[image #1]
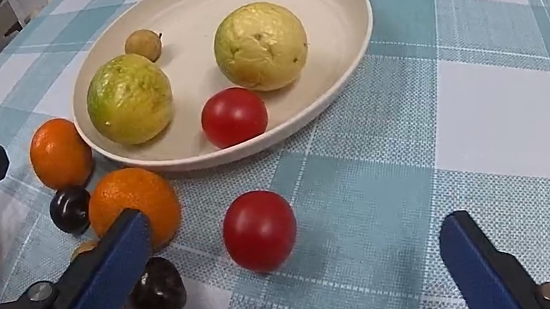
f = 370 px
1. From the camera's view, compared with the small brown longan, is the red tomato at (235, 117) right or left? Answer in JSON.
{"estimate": "right"}
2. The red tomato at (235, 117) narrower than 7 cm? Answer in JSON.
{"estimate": true}
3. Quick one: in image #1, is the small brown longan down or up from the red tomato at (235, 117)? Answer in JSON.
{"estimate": "up"}
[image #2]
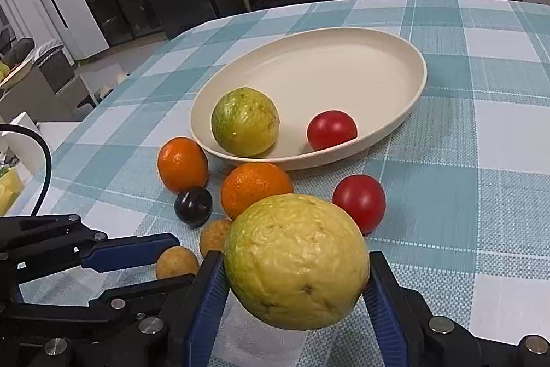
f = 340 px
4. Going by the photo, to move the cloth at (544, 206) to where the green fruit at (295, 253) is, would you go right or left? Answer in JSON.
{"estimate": "left"}
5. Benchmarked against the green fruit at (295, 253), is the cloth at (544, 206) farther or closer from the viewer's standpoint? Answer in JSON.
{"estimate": "farther"}
